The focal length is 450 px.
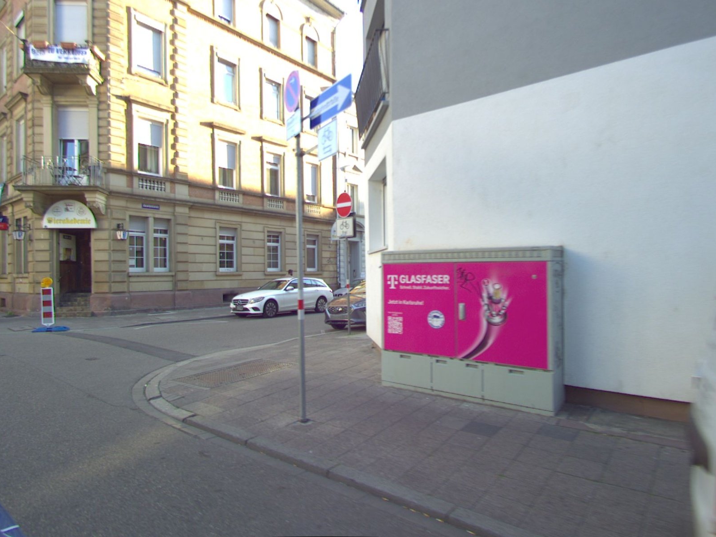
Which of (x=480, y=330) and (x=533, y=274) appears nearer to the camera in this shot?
(x=533, y=274)

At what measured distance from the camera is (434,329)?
5.16 metres

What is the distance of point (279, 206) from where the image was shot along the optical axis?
22722 millimetres

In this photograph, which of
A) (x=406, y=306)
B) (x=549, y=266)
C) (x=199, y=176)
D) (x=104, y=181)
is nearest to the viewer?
(x=549, y=266)

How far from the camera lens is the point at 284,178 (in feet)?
75.9

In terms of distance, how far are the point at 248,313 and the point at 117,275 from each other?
5193mm

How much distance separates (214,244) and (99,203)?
5201 millimetres

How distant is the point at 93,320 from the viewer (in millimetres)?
15014

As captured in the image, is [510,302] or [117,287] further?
[117,287]

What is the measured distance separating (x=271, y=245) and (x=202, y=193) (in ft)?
15.3

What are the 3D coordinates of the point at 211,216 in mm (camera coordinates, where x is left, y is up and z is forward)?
(6517, 2246, 19447)

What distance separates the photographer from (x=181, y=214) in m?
18.1

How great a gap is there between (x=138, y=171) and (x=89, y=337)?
831 centimetres

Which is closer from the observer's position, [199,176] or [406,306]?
[406,306]

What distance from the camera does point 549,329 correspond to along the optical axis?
4468 mm

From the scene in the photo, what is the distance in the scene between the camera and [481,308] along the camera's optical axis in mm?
4877

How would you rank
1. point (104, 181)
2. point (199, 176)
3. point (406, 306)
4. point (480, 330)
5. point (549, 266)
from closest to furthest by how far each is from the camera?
point (549, 266), point (480, 330), point (406, 306), point (104, 181), point (199, 176)

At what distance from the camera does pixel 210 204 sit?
19.4 meters

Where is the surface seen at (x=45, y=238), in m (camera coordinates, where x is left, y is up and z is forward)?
(11.27, 1.06, 15.41)

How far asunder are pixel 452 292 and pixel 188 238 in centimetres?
1579

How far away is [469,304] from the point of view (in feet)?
16.3

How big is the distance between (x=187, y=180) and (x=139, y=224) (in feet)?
9.04

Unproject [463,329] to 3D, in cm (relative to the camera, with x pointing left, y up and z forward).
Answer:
(-115, -65, 496)
